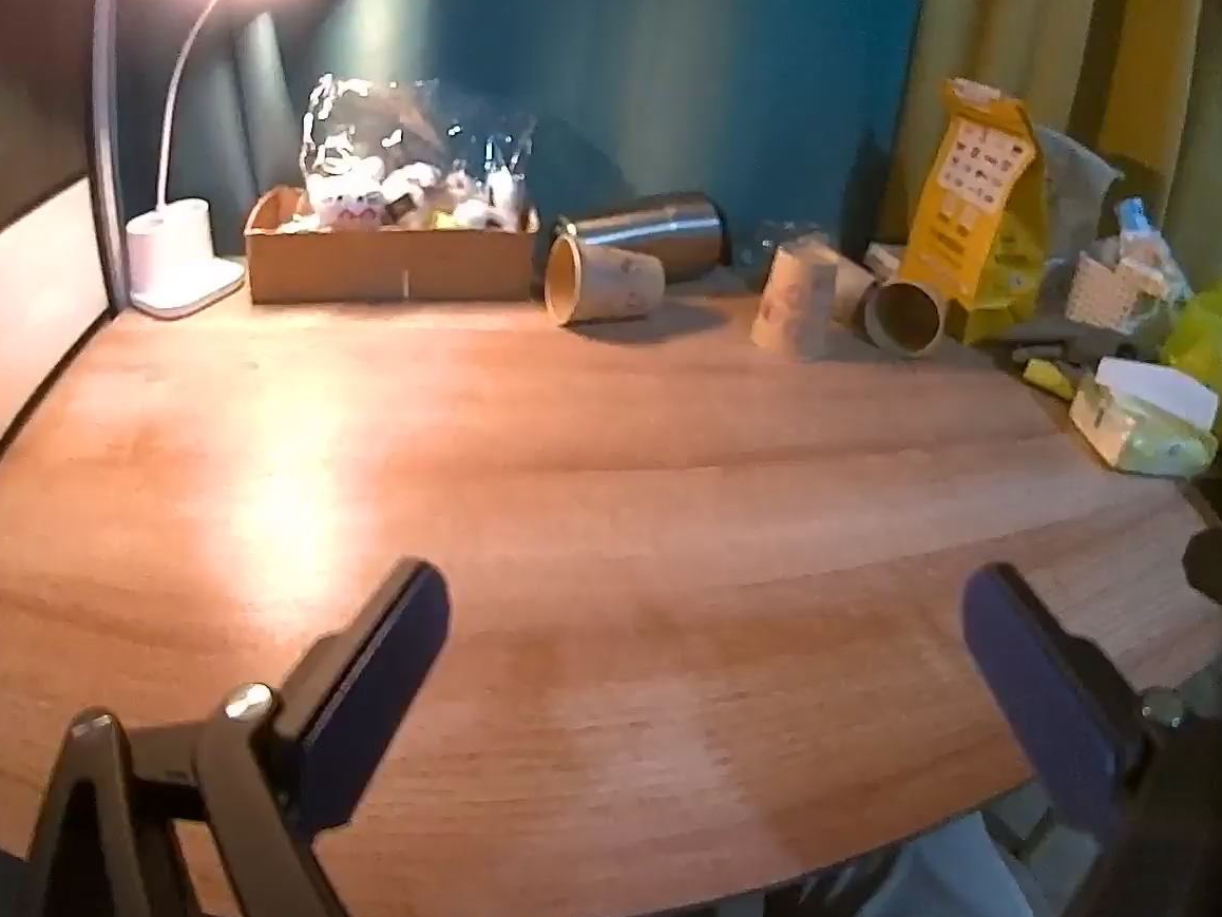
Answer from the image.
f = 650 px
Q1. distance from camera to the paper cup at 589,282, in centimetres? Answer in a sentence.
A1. The distance from the camera to the paper cup at 589,282 is 50.2 cm.

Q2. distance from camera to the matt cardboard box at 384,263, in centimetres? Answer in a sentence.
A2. The distance from the camera to the matt cardboard box at 384,263 is 49.0 cm.

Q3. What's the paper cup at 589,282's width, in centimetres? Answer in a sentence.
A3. The breadth of the paper cup at 589,282 is about 6.0 cm.

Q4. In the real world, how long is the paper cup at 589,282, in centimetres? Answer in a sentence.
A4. A ruler laid along the paper cup at 589,282 would read about 10.4 cm.

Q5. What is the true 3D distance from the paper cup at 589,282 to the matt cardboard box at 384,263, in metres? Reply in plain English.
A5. Straight-line distance, the paper cup at 589,282 to the matt cardboard box at 384,263: 0.178 m.

